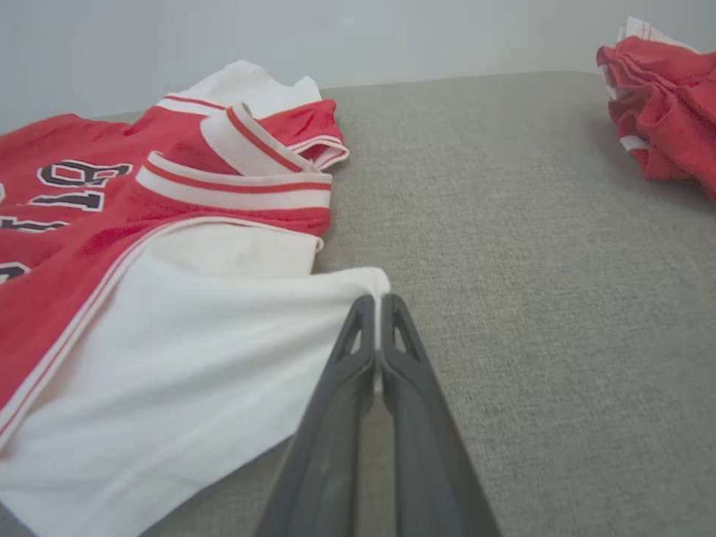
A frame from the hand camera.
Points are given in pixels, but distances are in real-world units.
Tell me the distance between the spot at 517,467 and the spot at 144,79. 0.690 meters
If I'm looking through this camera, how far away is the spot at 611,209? 0.196 meters
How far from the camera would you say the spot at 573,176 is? 0.223 meters
